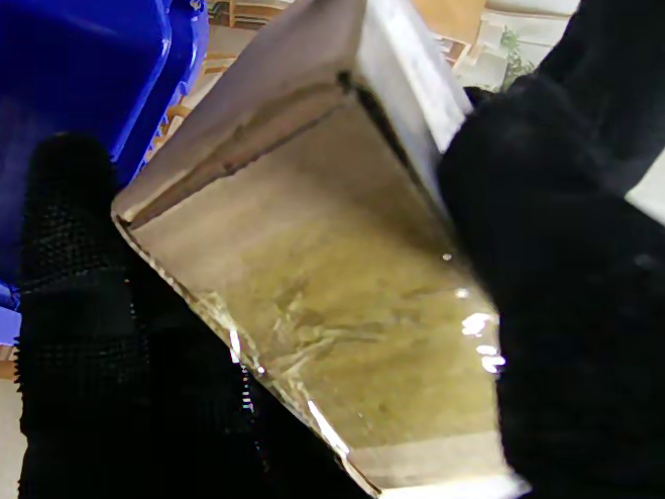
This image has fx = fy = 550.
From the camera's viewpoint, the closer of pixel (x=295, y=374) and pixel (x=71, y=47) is pixel (x=295, y=374).
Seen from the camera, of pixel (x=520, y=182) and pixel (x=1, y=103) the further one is pixel (x=1, y=103).
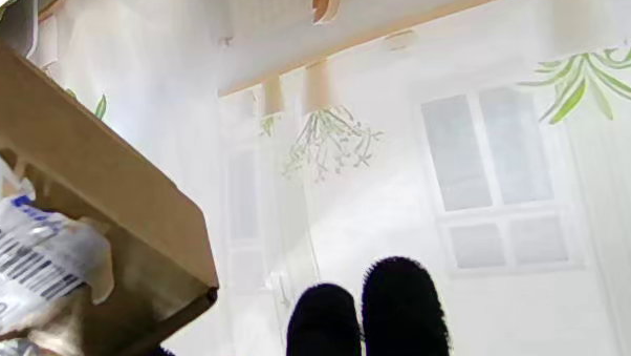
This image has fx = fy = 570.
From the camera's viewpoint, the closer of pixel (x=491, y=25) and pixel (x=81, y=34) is pixel (x=491, y=25).
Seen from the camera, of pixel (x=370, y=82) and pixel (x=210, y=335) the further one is pixel (x=210, y=335).
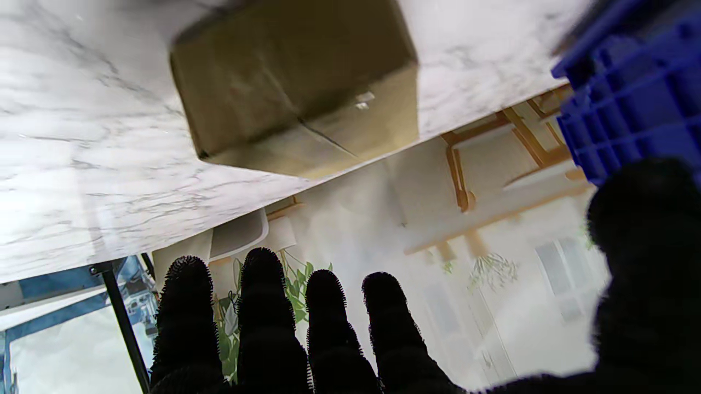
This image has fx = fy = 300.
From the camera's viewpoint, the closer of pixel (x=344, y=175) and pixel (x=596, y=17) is pixel (x=596, y=17).
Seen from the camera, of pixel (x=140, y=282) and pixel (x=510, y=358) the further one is pixel (x=140, y=282).
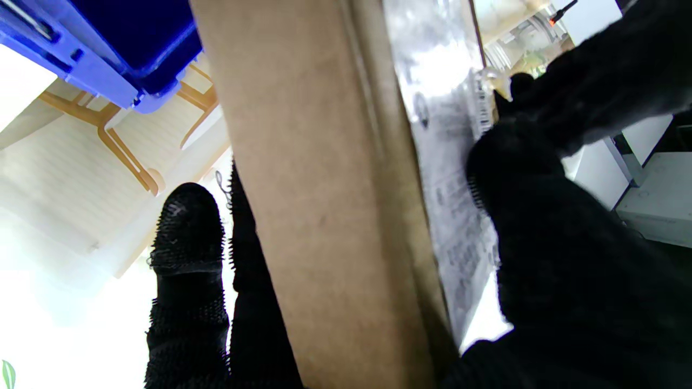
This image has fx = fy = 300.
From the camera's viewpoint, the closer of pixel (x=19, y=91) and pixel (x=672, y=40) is pixel (x=672, y=40).
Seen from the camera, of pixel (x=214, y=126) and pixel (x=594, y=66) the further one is pixel (x=214, y=126).
